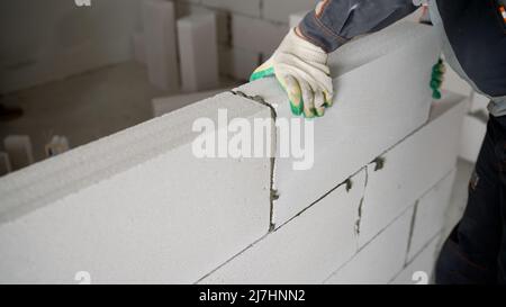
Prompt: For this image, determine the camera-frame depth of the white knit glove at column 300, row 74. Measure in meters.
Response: 1.36 m

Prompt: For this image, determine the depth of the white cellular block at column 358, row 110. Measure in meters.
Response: 1.47 m

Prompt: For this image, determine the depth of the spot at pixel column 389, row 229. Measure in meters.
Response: 1.80 m

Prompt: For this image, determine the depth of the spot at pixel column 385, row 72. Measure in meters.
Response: 1.49 m

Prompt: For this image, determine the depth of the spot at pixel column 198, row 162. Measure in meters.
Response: 1.22 m

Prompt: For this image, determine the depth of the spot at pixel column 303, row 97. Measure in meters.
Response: 1.31 m

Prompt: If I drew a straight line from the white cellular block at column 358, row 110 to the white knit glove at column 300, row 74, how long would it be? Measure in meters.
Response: 0.18 m

